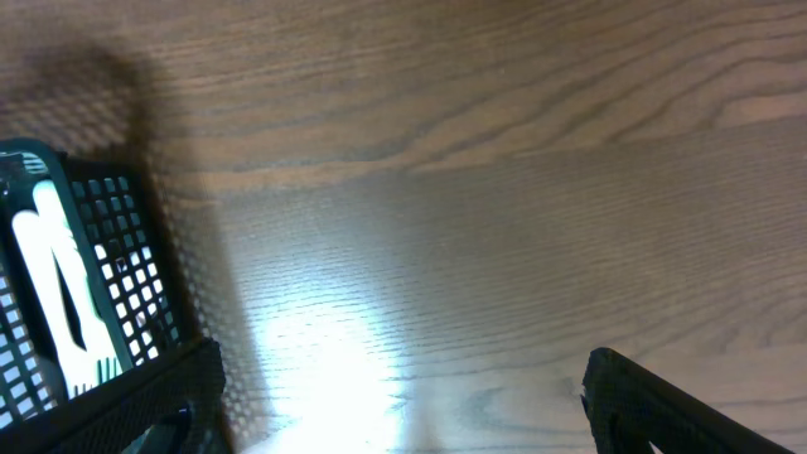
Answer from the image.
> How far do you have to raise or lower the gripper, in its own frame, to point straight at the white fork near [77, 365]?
It's 15.3 cm down.
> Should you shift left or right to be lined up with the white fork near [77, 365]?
left
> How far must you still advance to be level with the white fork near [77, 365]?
Still 16.2 cm.
